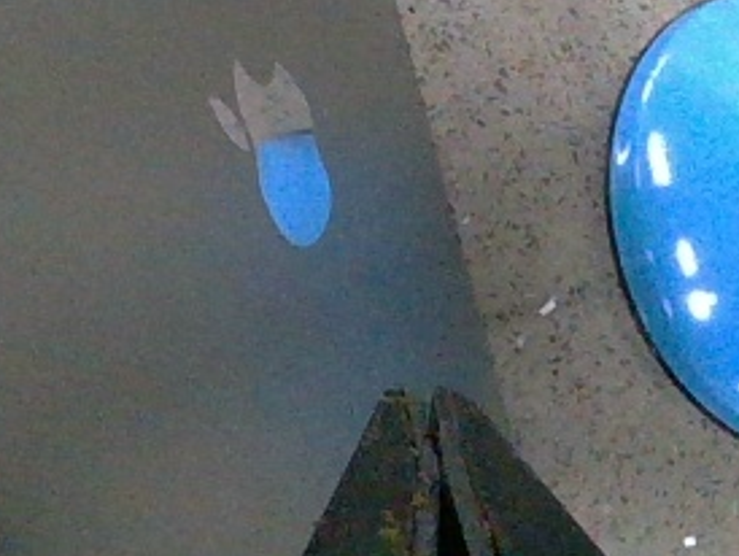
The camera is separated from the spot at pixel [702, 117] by 294 millimetres.
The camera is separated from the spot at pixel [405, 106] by 263 millimetres.
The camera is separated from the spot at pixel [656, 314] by 290 millimetres.
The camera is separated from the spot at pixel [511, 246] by 282 millimetres.
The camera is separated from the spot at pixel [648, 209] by 289 millimetres.
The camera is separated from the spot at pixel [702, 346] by 290 millimetres.
